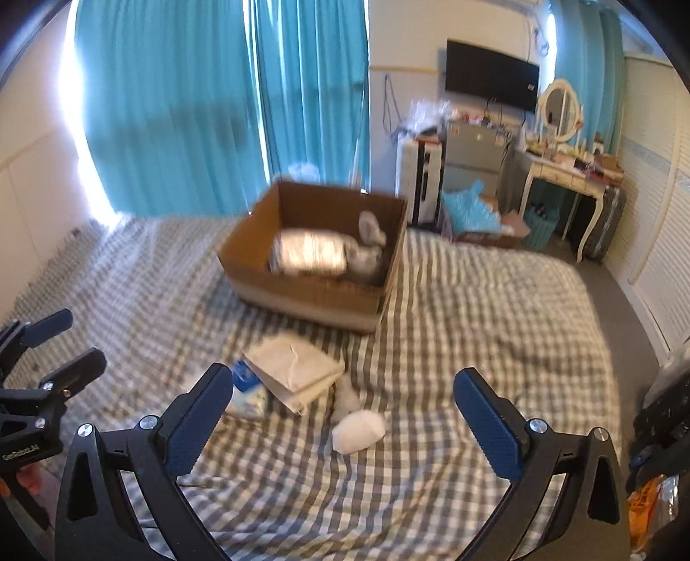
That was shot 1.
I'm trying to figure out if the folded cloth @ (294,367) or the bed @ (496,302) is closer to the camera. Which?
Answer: folded cloth
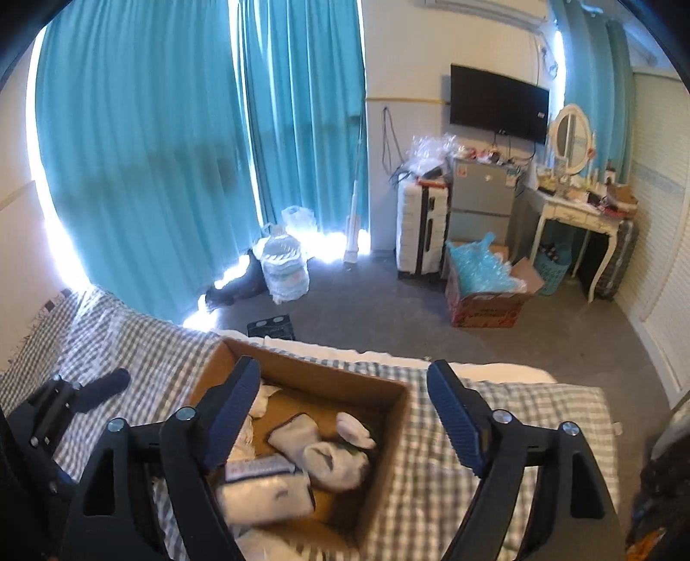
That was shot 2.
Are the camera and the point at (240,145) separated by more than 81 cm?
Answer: Yes
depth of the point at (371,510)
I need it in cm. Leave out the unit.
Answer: 18.5
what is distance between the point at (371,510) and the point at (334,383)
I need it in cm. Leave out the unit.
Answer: 15.1
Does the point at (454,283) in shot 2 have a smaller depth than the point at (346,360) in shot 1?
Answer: No
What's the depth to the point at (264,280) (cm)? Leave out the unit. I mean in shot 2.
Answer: 170.4
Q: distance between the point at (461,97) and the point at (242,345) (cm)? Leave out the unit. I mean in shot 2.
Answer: 176.2
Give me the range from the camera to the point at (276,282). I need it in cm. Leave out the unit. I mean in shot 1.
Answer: 30.5
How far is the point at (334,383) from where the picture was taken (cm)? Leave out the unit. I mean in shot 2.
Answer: 29.2
